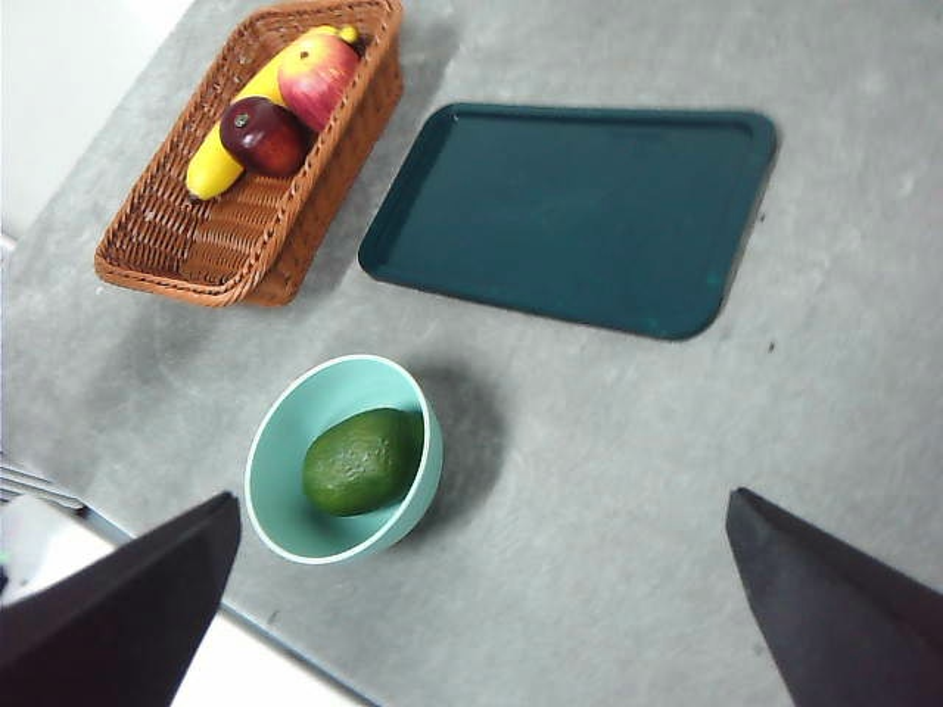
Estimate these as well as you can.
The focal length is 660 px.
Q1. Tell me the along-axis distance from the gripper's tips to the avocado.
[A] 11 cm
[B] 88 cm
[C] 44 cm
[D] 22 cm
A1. [D]

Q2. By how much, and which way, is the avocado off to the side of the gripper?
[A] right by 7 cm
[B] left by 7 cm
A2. [B]

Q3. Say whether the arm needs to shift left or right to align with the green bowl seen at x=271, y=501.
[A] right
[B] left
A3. [B]

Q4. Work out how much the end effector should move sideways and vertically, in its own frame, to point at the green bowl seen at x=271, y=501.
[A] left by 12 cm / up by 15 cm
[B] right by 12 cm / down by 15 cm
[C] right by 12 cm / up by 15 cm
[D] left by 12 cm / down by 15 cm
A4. [D]

